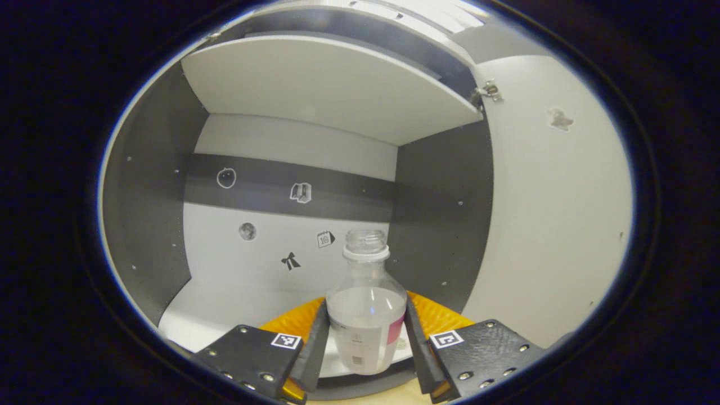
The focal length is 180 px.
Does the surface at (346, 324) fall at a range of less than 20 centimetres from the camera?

Yes

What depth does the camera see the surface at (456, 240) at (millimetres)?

274 millimetres

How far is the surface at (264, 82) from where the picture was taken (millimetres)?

195 millimetres

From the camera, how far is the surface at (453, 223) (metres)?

0.287 metres

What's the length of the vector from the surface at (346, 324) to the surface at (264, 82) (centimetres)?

36.7 centimetres

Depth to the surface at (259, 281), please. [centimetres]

33.5 centimetres

